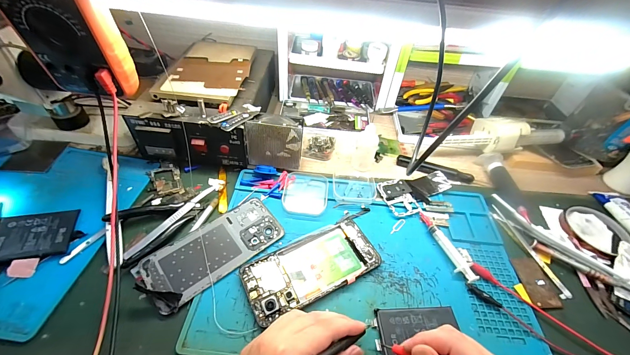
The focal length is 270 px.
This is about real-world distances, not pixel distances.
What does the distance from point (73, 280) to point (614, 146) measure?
2.646ft

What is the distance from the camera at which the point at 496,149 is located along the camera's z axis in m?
0.47

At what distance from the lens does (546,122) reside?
21.70 inches

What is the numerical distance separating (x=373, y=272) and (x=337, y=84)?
43.5 cm

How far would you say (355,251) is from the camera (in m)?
0.34

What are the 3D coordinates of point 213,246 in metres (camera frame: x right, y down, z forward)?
(-0.124, 0.084, 0.333)

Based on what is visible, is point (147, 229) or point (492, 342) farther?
point (147, 229)

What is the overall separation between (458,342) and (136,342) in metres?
0.29

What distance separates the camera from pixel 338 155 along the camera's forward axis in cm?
48.0

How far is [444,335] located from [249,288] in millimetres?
194

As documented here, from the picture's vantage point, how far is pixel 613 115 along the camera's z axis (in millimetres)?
446

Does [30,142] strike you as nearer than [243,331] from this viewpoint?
No

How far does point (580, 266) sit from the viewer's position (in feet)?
1.14

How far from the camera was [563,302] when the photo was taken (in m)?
0.32

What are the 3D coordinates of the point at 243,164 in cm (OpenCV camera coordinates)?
(-11.1, -1.9, 42.4)

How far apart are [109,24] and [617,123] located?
28.24 inches

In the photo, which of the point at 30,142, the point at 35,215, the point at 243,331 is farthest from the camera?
the point at 30,142

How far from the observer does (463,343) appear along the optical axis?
0.22 meters

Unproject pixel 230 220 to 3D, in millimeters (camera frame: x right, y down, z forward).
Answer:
(-111, 56, 356)

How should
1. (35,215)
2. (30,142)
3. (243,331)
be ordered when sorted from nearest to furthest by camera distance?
1. (243,331)
2. (35,215)
3. (30,142)

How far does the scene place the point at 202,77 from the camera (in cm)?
41.0

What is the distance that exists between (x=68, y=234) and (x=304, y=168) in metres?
0.32

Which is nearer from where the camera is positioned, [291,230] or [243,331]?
[243,331]
